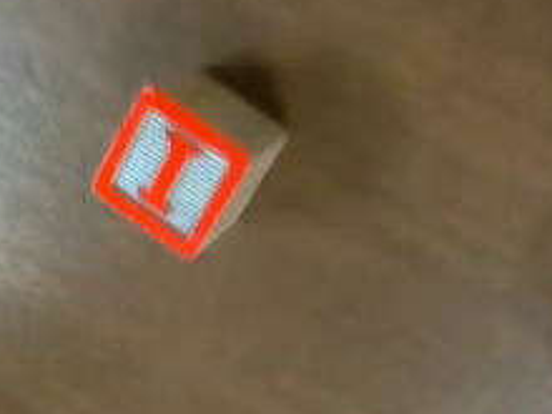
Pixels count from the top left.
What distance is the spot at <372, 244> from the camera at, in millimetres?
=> 215 millimetres from the camera.
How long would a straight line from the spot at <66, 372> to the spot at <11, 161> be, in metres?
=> roughly 0.069 metres
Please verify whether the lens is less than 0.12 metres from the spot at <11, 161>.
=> no
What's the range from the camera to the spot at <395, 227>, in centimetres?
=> It's about 21.2 centimetres away.
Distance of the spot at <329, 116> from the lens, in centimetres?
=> Approximately 20.9 centimetres.
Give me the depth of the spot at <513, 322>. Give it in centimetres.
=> The depth is 21.0 centimetres.
